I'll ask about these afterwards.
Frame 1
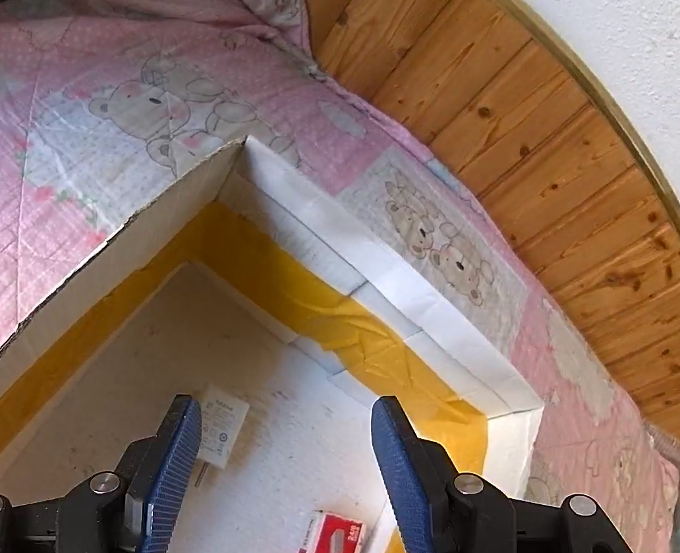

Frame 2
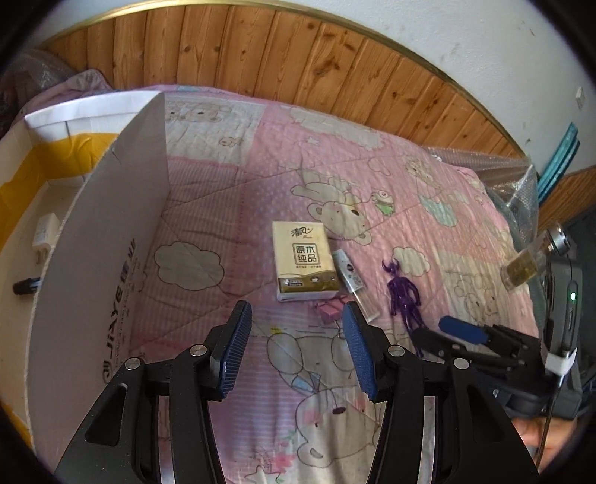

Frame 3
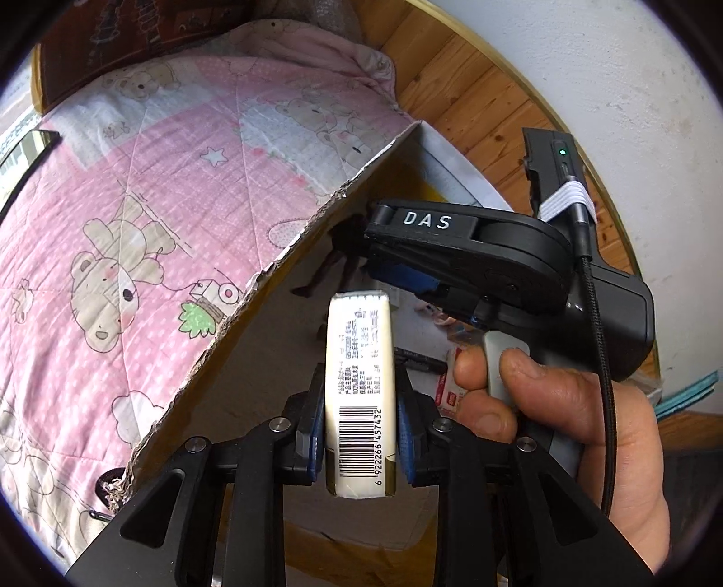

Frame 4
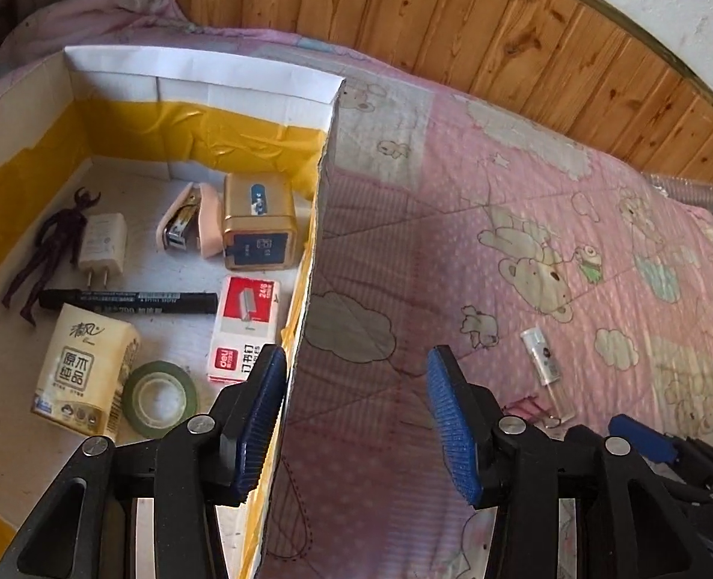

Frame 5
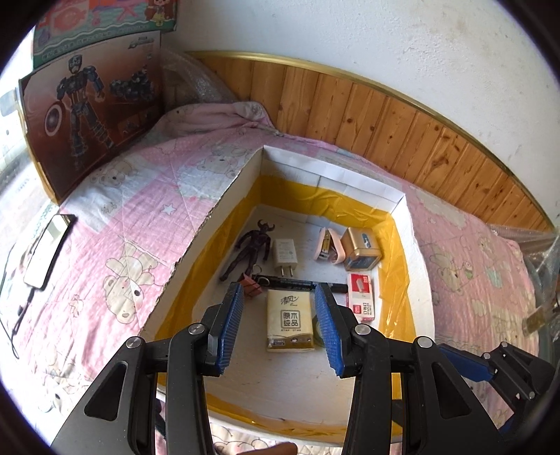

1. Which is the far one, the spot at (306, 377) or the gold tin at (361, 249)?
gold tin at (361, 249)
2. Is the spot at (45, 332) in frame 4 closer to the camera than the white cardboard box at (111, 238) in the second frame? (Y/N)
N
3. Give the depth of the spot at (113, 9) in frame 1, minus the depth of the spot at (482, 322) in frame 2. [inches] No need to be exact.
3
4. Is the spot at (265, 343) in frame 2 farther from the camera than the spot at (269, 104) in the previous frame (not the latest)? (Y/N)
N
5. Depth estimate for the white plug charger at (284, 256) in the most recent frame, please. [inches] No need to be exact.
12
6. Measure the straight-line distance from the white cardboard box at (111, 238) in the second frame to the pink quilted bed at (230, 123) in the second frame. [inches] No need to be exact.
12
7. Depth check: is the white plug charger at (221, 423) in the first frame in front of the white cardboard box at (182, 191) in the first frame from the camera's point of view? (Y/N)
N
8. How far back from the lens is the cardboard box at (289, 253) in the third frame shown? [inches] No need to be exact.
4
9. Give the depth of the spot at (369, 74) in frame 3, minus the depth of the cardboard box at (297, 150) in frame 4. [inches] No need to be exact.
7
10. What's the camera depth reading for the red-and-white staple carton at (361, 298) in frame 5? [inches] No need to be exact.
11
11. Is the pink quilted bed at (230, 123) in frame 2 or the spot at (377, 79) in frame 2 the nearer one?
pink quilted bed at (230, 123) in frame 2
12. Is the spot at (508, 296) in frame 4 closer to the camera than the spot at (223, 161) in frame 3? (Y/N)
N
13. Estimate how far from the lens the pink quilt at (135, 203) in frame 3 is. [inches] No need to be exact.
7
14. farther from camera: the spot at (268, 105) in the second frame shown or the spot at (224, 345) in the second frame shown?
spot at (268, 105) in the second frame shown
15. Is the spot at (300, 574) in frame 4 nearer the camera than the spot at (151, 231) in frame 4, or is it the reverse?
spot at (300, 574) in frame 4
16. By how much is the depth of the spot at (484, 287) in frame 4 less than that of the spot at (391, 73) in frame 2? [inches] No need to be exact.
3
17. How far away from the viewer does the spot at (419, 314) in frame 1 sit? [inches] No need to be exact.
8
